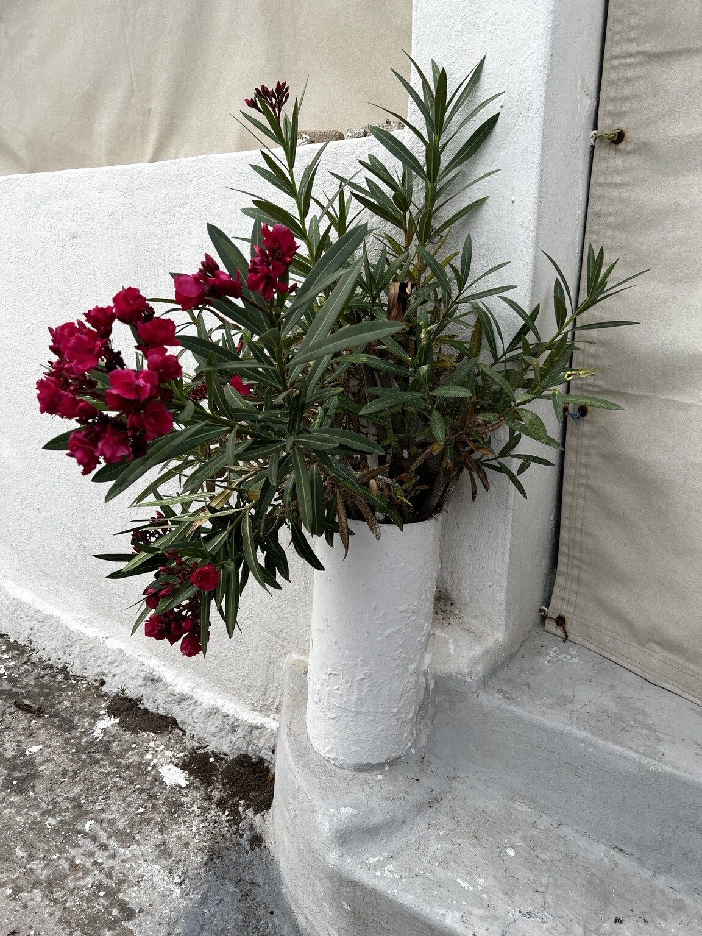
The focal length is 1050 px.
How far is the white painted pipe at (x=371, y=641) from the dry brown leaf at (x=342, y=520)? In feet, please. No need to be exact.
1 foot
I want to know how far the spot at (x=342, y=657) is from the camera.
A. 3 feet
B. 6 feet
B.
Tell me the distance between the camera and the flower cluster at (x=122, y=380).
A. 9 feet
B. 4 feet
B.
The white painted pipe at (x=371, y=641) is less than 11 feet from camera, true?
A. Yes
B. No
A.
Estimate the distance between the camera and the green narrow leaf at (x=163, y=454).
A. 9 feet
B. 5 feet
C. 19 feet
D. 2 feet
B.
Which one is more in the foreground, the pink oleander flower at (x=272, y=261) or the dry brown leaf at (x=342, y=520)?
A. the pink oleander flower
B. the dry brown leaf
A.
Depth of the spot at (x=591, y=86) from the viewer?
A. 3 feet
B. 4 feet
C. 6 feet
C.
From this vantage point, how far off is the spot at (x=515, y=539)?
A. 4 feet
B. 1 foot
C. 2 feet
D. 7 feet
D.
